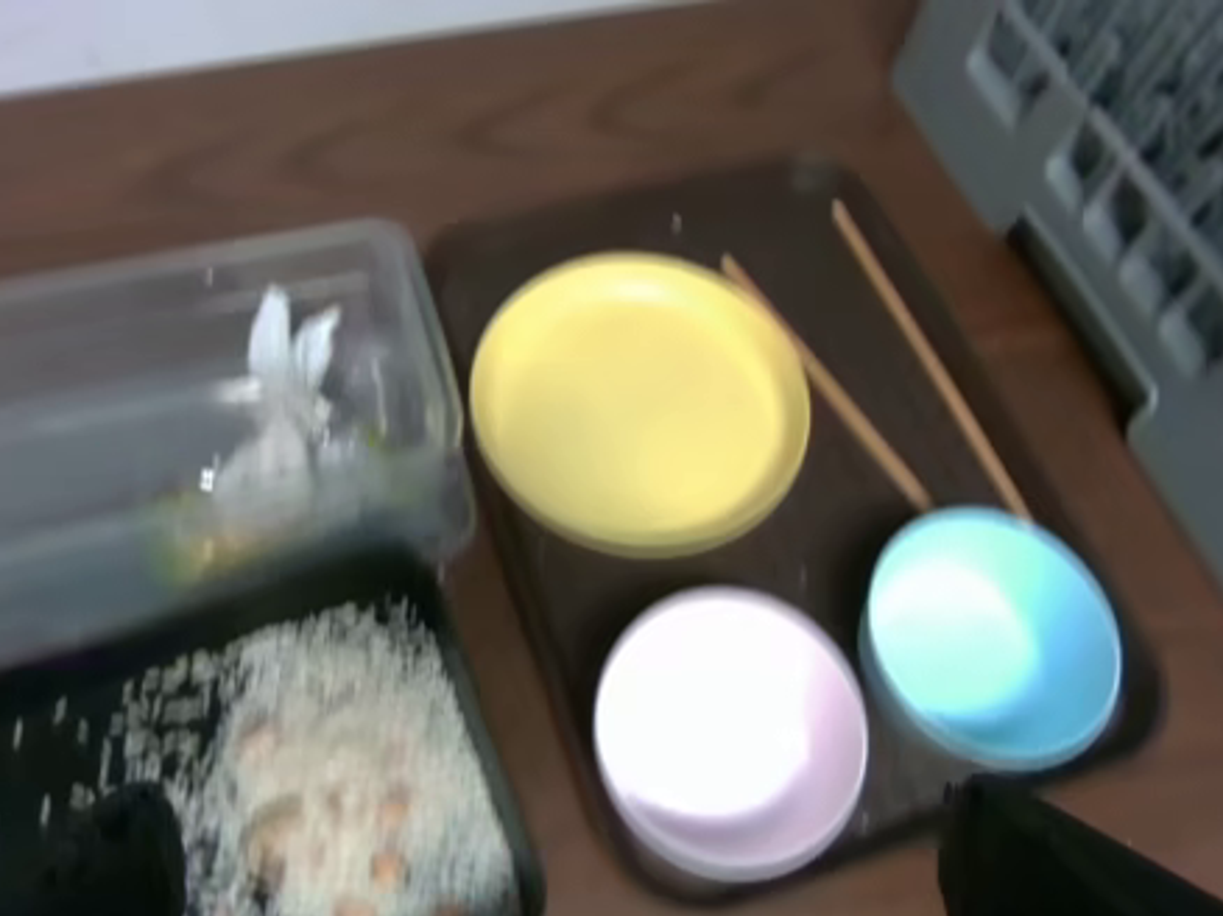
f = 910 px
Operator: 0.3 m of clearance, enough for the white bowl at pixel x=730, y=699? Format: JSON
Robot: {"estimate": true}
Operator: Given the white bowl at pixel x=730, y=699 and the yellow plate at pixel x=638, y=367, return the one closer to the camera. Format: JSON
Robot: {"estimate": "white bowl"}
